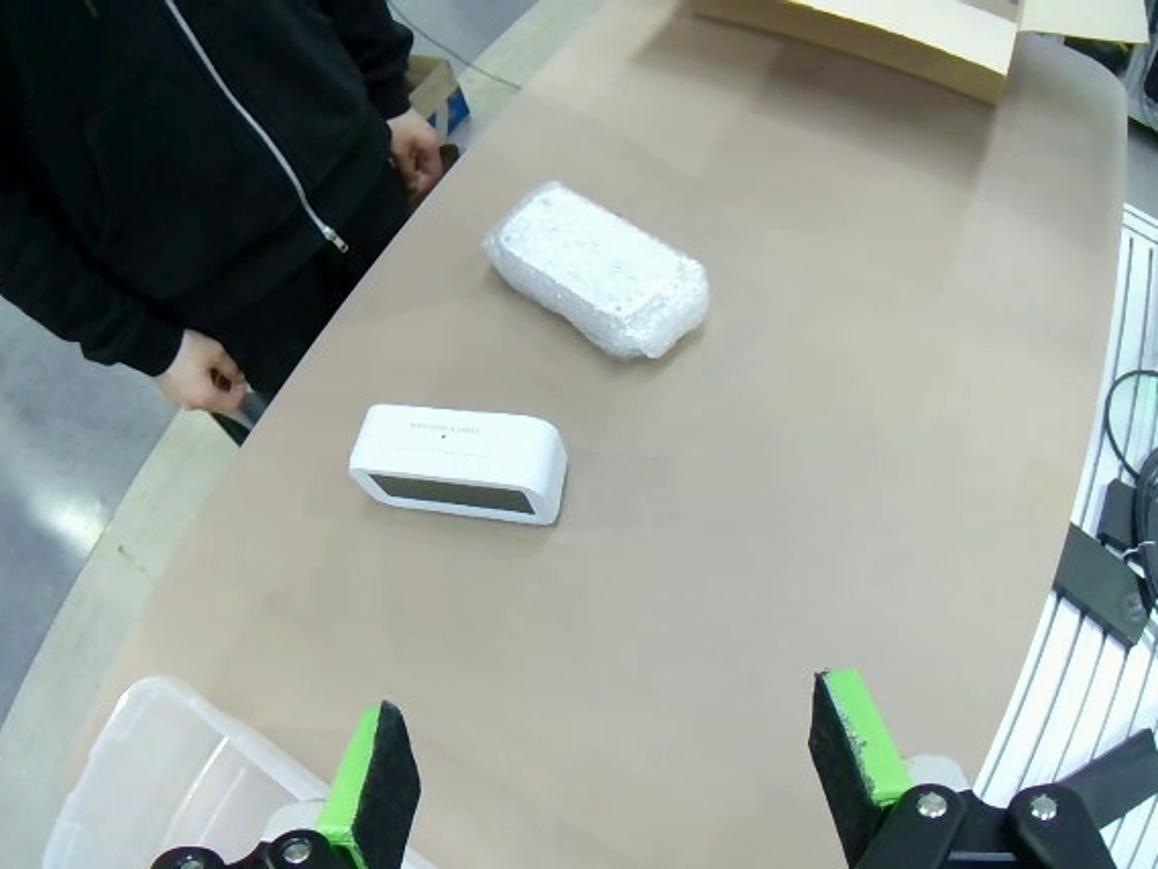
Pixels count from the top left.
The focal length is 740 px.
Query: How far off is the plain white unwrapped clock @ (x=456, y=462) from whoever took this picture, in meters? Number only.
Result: 0.450
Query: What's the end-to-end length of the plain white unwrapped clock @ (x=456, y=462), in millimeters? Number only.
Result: 139
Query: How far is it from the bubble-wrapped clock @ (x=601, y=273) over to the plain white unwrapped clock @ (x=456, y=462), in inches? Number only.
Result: 6.9
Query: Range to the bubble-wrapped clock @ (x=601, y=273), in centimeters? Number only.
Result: 50.6
